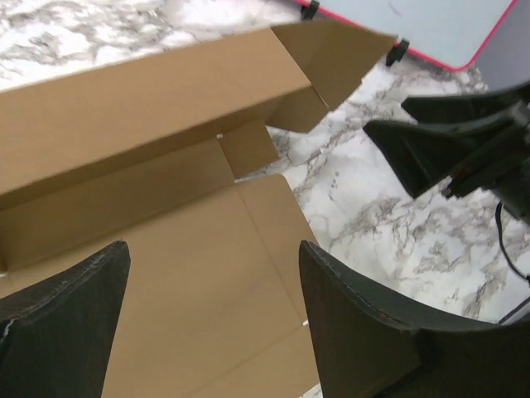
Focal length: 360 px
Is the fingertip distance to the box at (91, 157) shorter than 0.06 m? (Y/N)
N
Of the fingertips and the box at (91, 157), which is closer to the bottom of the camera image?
the fingertips
